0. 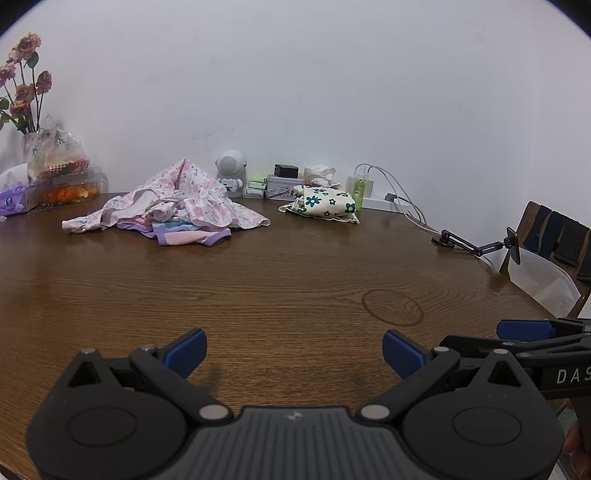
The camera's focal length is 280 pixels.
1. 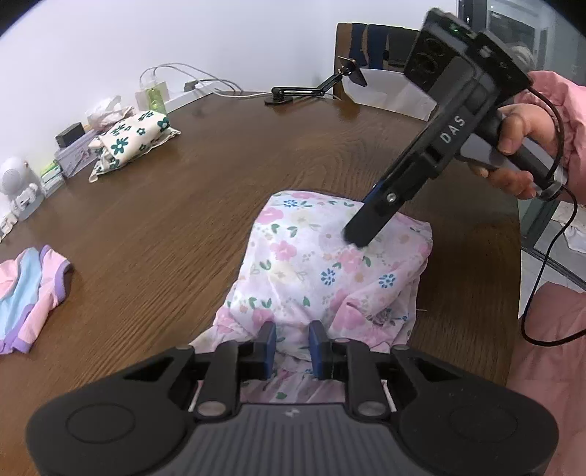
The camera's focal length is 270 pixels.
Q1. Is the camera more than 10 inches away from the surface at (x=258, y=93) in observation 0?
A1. yes

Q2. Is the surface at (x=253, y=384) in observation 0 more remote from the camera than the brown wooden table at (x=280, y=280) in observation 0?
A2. no

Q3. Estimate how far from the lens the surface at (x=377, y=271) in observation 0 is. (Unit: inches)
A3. 15.6

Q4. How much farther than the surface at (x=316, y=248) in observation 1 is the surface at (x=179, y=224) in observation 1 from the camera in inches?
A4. 4.0

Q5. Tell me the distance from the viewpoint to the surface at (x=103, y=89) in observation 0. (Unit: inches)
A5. 24.4

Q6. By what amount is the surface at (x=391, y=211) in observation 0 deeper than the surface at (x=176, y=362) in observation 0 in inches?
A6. 27.6

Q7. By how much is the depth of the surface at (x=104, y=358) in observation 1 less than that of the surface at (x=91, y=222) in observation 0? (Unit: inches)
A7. 9.7

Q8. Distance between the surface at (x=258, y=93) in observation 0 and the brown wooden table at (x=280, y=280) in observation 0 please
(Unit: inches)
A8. 25.1

